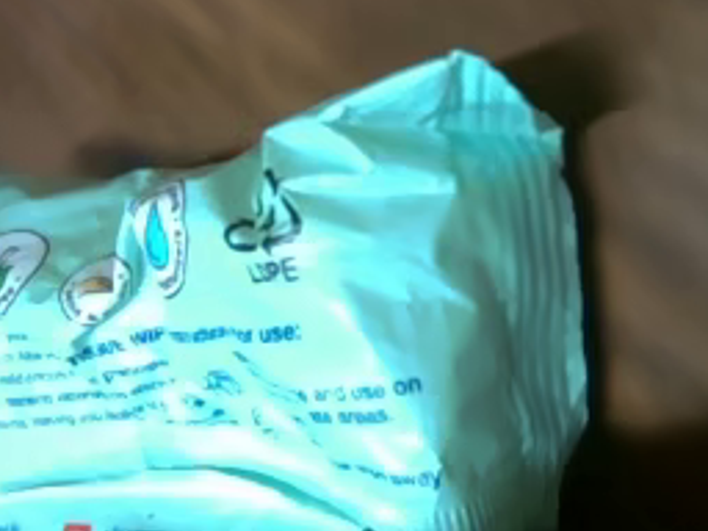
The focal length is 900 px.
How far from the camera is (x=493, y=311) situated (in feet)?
0.248

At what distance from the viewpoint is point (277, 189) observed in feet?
0.262

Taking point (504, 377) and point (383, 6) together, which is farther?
point (383, 6)

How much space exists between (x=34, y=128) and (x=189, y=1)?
0.061m

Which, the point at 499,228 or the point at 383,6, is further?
the point at 383,6

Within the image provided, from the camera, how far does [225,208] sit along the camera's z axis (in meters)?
0.084

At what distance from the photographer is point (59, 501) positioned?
10.9 centimetres

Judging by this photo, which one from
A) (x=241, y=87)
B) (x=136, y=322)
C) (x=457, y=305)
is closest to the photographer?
(x=457, y=305)

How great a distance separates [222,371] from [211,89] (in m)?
0.054

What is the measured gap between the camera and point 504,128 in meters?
0.077

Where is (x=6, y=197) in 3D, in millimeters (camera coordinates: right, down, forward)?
(-41, -8, 113)

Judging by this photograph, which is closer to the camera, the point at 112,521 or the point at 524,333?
the point at 524,333

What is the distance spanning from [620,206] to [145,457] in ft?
0.187

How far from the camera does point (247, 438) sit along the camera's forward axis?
3.56 inches

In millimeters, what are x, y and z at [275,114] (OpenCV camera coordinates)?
(-10, -20, 120)

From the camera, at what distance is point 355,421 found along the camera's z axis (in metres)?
0.079

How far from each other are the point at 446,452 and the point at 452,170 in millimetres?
23

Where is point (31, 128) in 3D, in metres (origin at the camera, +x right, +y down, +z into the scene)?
(-0.059, -0.026, 0.178)

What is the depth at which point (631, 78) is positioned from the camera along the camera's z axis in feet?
0.256

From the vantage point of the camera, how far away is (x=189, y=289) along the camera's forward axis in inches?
3.51

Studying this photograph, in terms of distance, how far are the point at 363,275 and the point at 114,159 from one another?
0.091m

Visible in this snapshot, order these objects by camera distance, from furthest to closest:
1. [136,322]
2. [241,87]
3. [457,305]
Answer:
[241,87] → [136,322] → [457,305]

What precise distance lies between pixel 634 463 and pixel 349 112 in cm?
4.4
